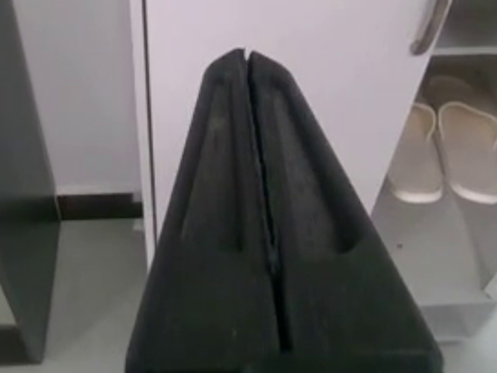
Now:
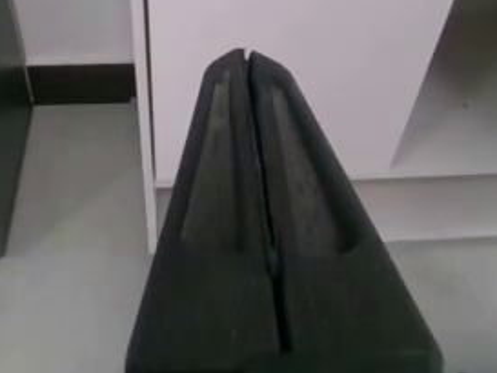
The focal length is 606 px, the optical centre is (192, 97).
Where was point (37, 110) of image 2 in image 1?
[64, 225]
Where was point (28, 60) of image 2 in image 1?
[57, 190]
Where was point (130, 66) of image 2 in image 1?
[138, 194]
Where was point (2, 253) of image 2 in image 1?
[42, 359]
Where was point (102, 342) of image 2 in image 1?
out of view
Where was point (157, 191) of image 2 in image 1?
hidden
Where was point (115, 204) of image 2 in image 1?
[128, 313]
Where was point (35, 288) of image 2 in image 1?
out of view
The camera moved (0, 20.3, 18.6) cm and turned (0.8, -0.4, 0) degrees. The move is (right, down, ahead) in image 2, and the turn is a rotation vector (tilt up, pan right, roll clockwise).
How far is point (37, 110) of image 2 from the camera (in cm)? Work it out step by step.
In image 1: (64, 225)
Lens distortion: small
Corrected for the turn = (64, 225) rotated by (-0.8, 0.4, 0) degrees = (68, 234)
Parallax in y = 234 - 110 = 124 px
Pixels from centre = 234 - 97 = 137 px
Depth = (focal length × move down - pixels from centre × move ahead) / parallax = (606 × 20.3 - 137 × 18.6) / 124 = (12301.8 - 2548.2) / 124 = 9753.6 / 124 = 78.7 cm
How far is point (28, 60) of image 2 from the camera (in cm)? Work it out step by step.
In image 1: (57, 190)
Lens distortion: small
Corrected for the turn = (57, 190) rotated by (-0.8, 0.4, 0) degrees = (61, 199)
Parallax in y = 199 - 60 = 139 px
Pixels from centre = 199 - 97 = 102 px
Depth = (focal length × move down - pixels from centre × move ahead) / parallax = (606 × 20.3 - 102 × 18.6) / 139 = (12301.8 - 1897.2) / 139 = 10404.6 / 139 = 74.9 cm
